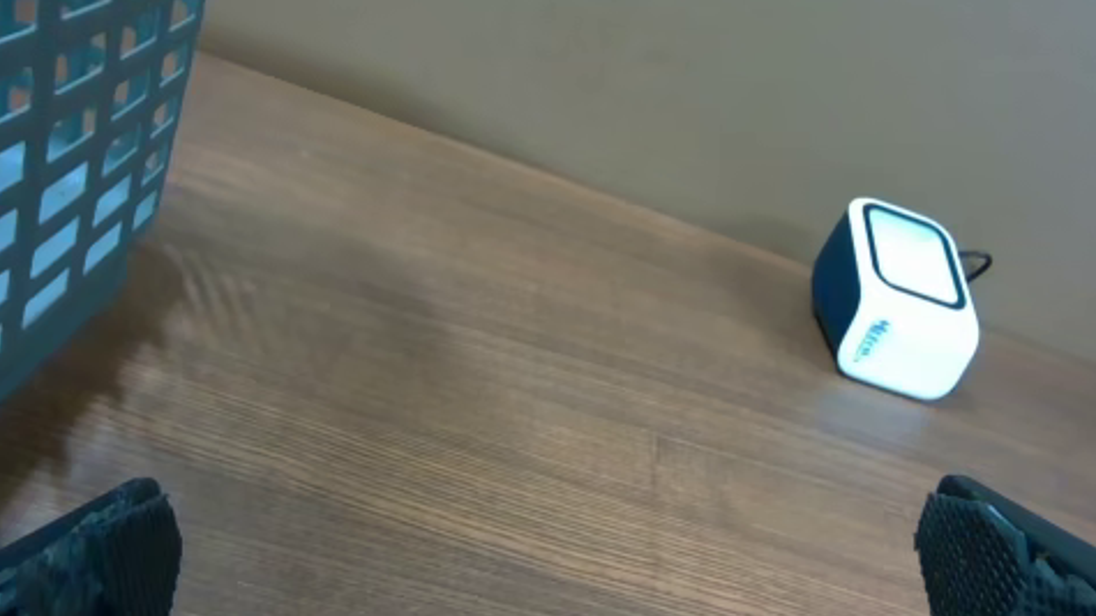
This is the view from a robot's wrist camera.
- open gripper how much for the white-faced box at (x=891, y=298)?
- 117 millimeters
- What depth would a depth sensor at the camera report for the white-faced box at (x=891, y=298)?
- 493 millimeters
